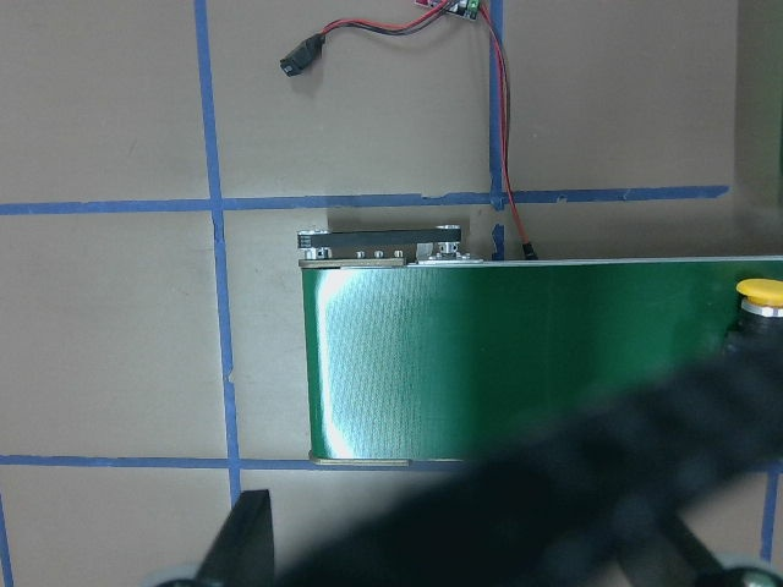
The yellow button at pixel (762, 292) closer than 14 centimeters to the fingertips?
[A] No
[B] Yes
Answer: A
